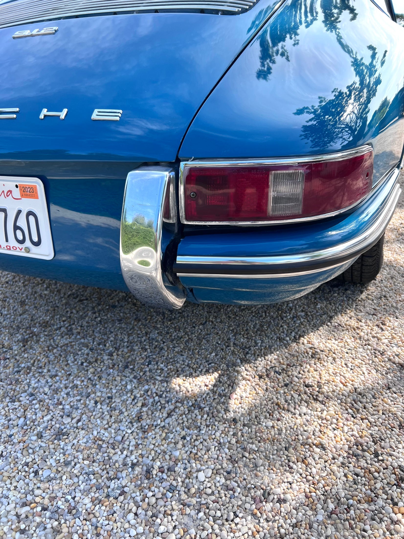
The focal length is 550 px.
Please determine how far apart the black tire at <366, 265> and the red tail light lens at <274, 189> are. I need it in millimetres. Roughly is fine. Write numbers in words. Answer: six hundred eighty-four millimetres
Which of the black tire and the red tail light lens at <274, 189> is at the greater distance from the camera? Answer: the black tire
